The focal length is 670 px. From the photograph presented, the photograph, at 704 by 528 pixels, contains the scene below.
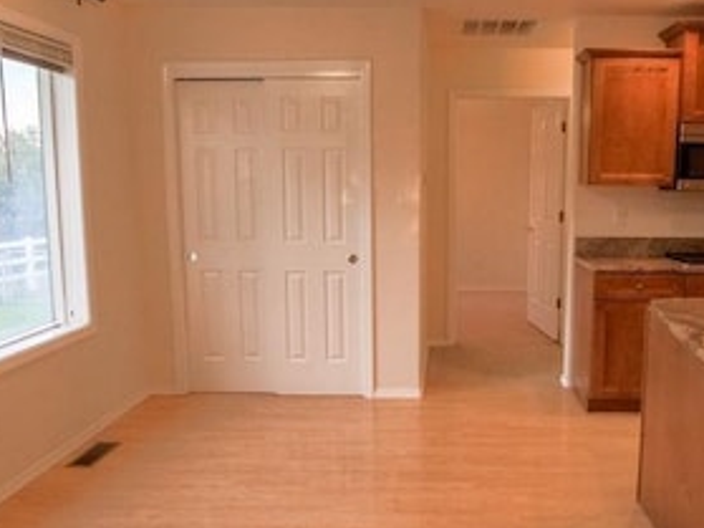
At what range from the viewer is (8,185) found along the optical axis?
361cm

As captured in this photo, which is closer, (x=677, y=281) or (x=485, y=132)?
(x=677, y=281)

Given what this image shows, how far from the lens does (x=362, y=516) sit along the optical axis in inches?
113

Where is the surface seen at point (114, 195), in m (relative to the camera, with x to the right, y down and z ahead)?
(-1.38, -0.40, 4.37)

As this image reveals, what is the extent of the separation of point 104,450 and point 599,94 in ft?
11.5

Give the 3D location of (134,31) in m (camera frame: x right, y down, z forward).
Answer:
(-1.30, -1.44, 4.52)

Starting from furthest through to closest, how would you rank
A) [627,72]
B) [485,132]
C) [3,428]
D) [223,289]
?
[485,132]
[223,289]
[627,72]
[3,428]

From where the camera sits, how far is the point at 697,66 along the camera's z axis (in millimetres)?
3776

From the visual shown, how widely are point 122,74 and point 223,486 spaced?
2641 mm

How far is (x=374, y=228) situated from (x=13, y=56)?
2066 millimetres

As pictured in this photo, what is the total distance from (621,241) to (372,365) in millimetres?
1898

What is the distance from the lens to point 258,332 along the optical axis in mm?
4627

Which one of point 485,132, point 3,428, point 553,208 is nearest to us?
point 3,428

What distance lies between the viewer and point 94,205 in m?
4.16

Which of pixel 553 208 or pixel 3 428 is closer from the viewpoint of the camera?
pixel 3 428

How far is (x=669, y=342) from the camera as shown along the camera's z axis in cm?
245

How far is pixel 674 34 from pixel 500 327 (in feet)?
11.0

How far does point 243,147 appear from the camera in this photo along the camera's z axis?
4500 mm

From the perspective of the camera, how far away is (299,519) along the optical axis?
2.89 m

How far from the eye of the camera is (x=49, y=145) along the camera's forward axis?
3.94 m

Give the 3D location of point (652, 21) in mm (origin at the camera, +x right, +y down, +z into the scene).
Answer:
(1969, -1579, 4116)

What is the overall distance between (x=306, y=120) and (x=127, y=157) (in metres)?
1.14

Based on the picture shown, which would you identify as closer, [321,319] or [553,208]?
[321,319]
